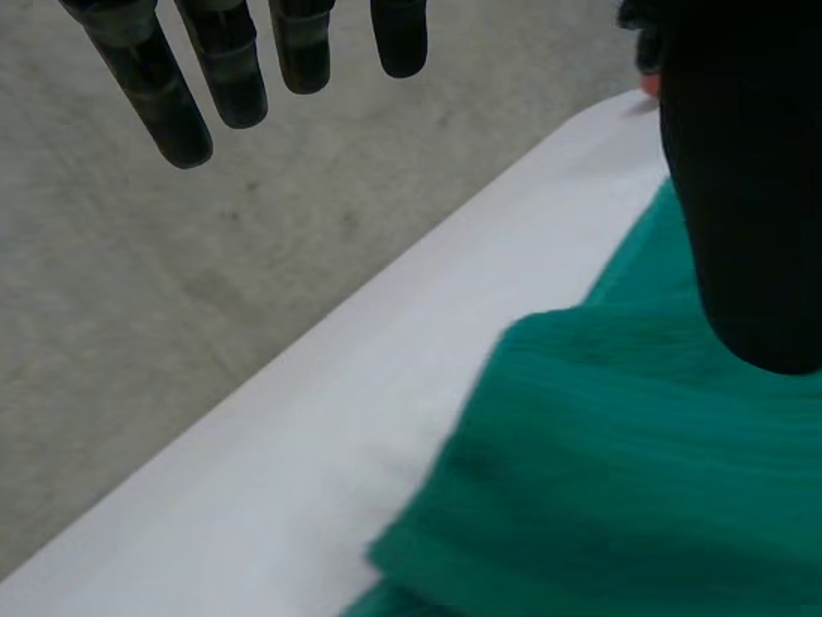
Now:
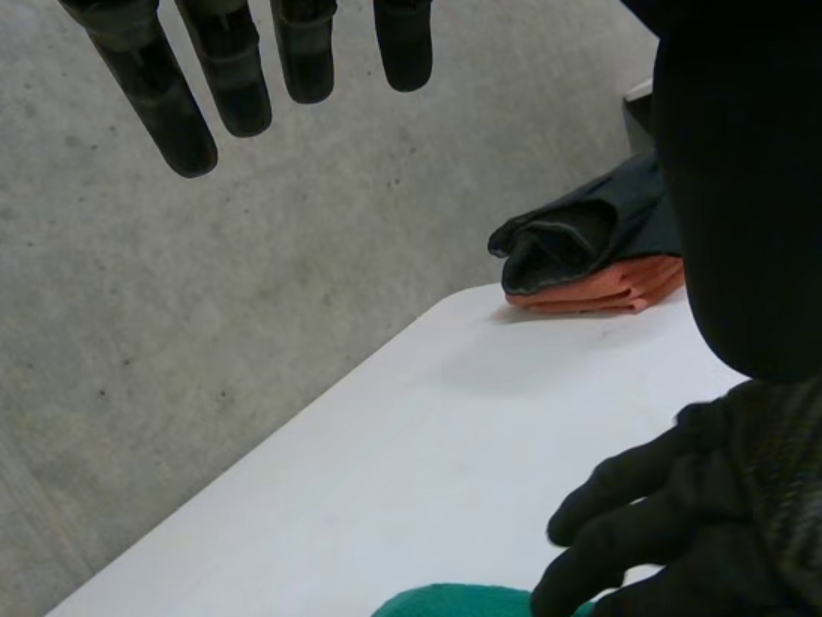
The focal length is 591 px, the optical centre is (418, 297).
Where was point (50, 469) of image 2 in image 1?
[197, 283]
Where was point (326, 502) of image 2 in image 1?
[449, 288]
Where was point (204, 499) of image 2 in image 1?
[338, 313]
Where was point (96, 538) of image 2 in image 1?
[246, 347]
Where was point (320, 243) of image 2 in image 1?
[430, 61]
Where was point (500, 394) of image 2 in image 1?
[634, 167]
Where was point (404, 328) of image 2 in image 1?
[528, 150]
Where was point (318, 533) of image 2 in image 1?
[442, 310]
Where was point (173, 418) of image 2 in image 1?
[301, 239]
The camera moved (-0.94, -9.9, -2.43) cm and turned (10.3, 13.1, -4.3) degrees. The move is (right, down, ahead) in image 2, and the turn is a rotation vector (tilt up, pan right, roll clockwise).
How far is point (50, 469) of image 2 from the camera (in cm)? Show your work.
Same point in image 1: (197, 283)
Lens distortion: small
With the camera's turn undone = (197, 283) rotated by (-10.3, -13.1, 4.3) degrees = (20, 371)
Disparity in y = 371 − 469 = -98 px
Pixels from centre = 371 − 297 = 74 px
Depth = (focal length × move down − pixels from centre × move ahead) / disparity = (591 × (-9.9) − 74 × (-2.43)) / (-98) = (-5850.9 − (-179.82)) / (-98) = -5671.08 / (-98) = 57.9 cm
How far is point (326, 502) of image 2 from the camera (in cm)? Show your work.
Same point in image 1: (449, 288)
Lens distortion: small
With the camera's turn undone = (449, 288) rotated by (-10.3, -13.1, 4.3) degrees = (308, 393)
Disparity in y = 393 − 502 = -109 px
Pixels from centre = 393 − 297 = 96 px
Depth = (focal length × move down − pixels from centre × move ahead) / disparity = (591 × (-9.9) − 96 × (-2.43)) / (-109) = (-5850.9 − (-233.28)) / (-109) = -5617.62 / (-109) = 51.5 cm
